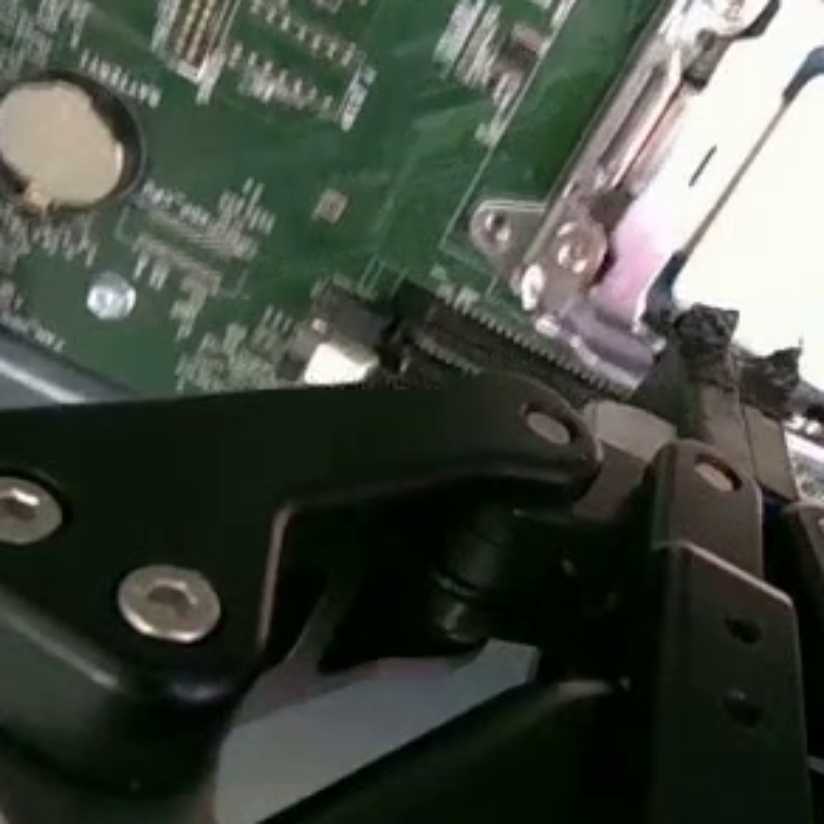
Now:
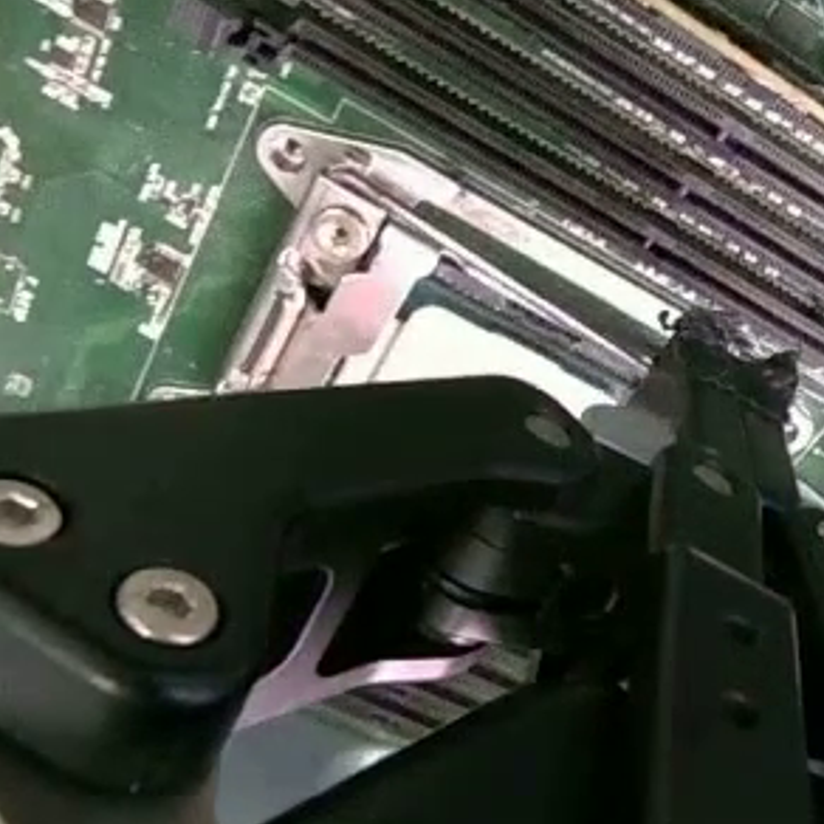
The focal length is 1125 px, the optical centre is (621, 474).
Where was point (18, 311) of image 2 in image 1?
[346, 115]
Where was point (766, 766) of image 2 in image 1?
on the gripper
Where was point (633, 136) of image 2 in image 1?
out of view
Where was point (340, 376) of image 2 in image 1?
[705, 171]
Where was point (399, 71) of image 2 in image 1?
out of view
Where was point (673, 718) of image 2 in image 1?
on the gripper
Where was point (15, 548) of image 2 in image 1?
on the gripper
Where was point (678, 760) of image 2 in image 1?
on the gripper
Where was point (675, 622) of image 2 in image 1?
on the gripper
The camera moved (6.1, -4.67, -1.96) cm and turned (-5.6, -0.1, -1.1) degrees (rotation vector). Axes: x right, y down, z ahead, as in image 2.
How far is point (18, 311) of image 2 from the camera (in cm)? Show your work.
In image 1: (346, 115)
Lens distortion: small
Without the rotation = (346, 115) rotated by (5.6, 0.1, 1.1) degrees = (346, -16)
Shift in x = 346 − 18 = 328 px
Pixels from centre = 346 − 621 = -275 px
Depth = (focal length × move right − pixels from centre × move ahead) ÷ shift = (1125 × 6.1 − (-275) × (-1.96)) ÷ 328 = (6862.5 − 539) ÷ 328 = 6323.5 ÷ 328 = 19.3 cm
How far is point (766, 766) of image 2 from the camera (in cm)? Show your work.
In image 1: it moves with the camera, so can't triangulate
Estimated depth ≈ 7.7 cm
